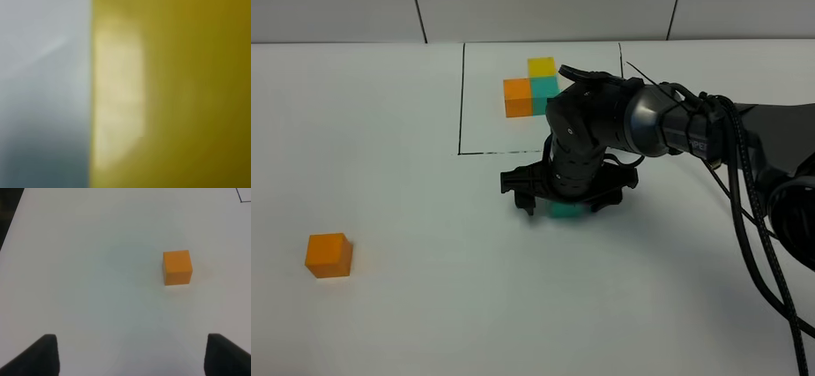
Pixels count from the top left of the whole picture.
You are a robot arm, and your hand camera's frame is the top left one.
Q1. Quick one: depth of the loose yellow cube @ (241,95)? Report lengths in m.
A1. 0.090 m

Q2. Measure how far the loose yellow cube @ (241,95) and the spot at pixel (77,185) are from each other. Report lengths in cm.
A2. 5.4 cm

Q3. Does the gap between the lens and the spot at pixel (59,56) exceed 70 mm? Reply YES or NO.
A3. YES

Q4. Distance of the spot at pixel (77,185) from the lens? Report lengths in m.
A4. 0.129 m

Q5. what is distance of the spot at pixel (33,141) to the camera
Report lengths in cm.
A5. 12.9 cm

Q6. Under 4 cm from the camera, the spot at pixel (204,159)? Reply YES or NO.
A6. NO

